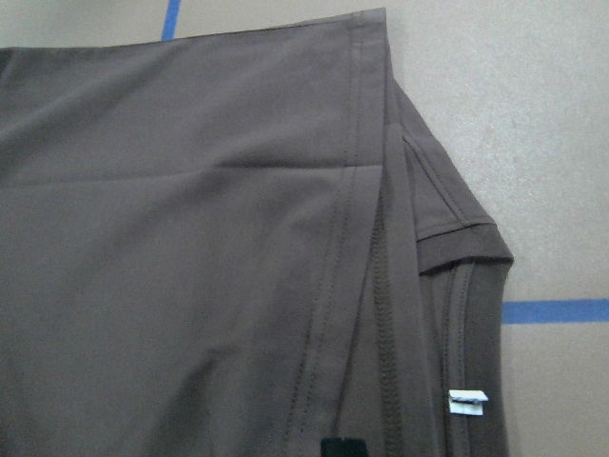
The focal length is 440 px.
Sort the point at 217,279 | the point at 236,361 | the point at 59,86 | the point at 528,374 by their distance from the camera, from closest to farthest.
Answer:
the point at 528,374, the point at 236,361, the point at 217,279, the point at 59,86

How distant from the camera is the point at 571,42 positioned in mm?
245

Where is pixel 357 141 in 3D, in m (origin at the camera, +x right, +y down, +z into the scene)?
(0.029, -0.048, 0.246)

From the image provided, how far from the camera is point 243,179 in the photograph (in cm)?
25.0

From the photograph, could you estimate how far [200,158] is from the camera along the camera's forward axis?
26.3cm

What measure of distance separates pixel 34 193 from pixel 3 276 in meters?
0.06

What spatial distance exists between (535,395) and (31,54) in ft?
1.29

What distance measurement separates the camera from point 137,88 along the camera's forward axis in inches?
11.70

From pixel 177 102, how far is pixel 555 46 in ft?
0.75

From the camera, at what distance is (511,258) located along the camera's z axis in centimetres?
19.6

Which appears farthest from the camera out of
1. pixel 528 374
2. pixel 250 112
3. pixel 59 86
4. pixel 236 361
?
pixel 59 86

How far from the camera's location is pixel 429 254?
0.21 metres

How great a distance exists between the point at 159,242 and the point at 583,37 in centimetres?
26.3

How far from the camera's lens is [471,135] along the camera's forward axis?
0.23 m

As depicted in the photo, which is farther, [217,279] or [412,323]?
[217,279]

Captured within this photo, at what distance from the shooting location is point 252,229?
23.6 cm

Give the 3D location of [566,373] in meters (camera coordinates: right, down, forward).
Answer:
(0.107, 0.060, 0.180)

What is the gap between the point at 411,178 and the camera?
229mm

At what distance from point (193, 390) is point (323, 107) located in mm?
170

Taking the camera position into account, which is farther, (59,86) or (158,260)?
(59,86)

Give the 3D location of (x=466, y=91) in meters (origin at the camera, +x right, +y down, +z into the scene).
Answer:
(0.090, -0.076, 0.246)

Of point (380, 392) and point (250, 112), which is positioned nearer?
point (380, 392)

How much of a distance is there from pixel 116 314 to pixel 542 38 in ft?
0.92
